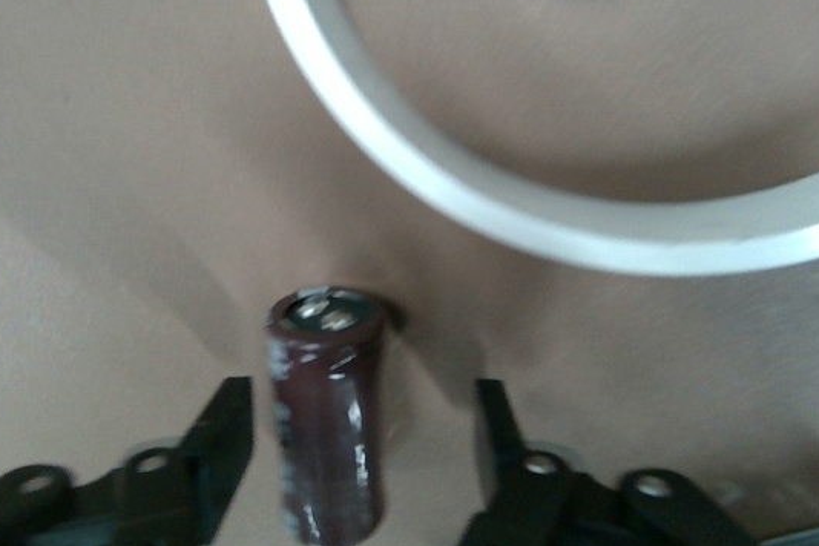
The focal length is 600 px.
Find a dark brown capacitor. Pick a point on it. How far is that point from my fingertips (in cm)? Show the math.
Where the fingertips would meet: pixel (361, 427), depth ≈ 16.4 cm
Dark brown capacitor: pixel (325, 427), depth ≈ 14.4 cm
Forward = object depth − fingertip depth = 14.4 − 16.4 = -2.0 cm
Right of the fingertips ≈ -0.7 cm
Down from the fingertips ≈ -0.8 cm
Total distance = √(forward² + right² + down²) = √((-2.0)² + (-0.7)² + (-0.8)²) = 2.3 cm
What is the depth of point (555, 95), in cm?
13.4
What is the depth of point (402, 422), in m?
0.169
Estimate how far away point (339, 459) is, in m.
0.147
